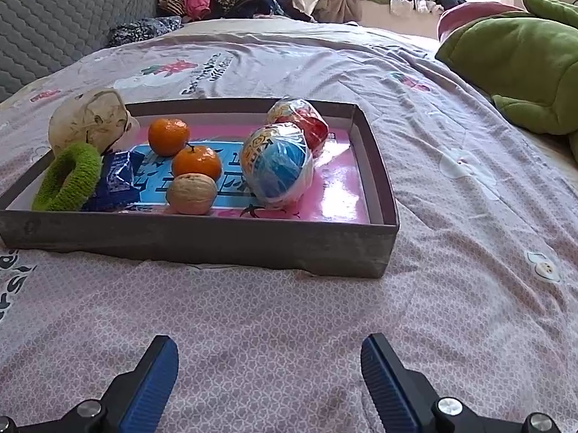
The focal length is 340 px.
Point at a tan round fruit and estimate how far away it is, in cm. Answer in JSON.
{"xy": [191, 194], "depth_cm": 21.3}
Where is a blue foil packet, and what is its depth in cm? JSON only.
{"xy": [115, 192], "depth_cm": 23.0}
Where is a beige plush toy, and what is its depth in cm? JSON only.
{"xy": [97, 117], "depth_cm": 23.9}
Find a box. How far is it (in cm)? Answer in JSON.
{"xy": [316, 246], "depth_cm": 18.3}
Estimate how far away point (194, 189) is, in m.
0.21
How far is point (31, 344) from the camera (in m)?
0.14
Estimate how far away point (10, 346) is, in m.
0.14
